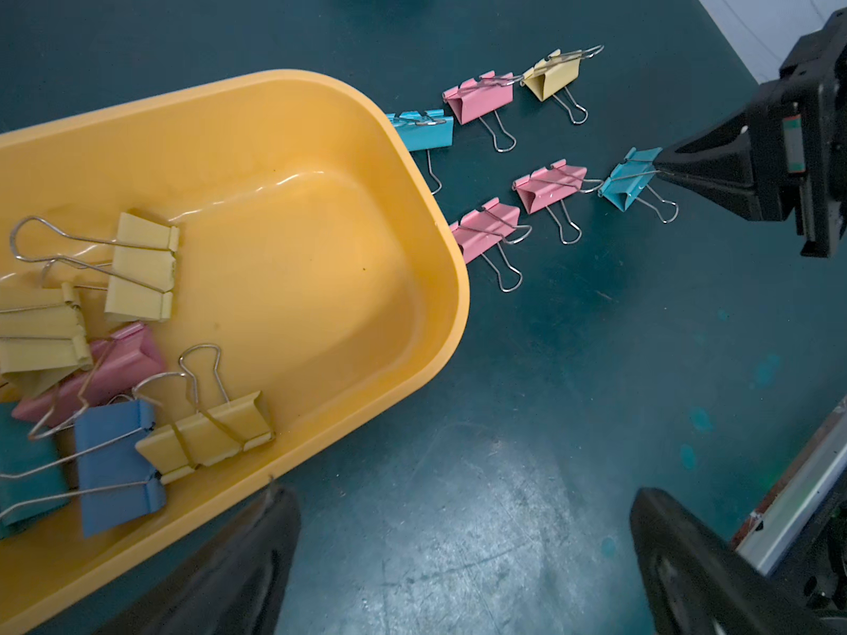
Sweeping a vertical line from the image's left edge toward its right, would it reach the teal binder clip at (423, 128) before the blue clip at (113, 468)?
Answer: no
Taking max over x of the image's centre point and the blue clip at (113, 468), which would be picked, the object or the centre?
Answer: the centre
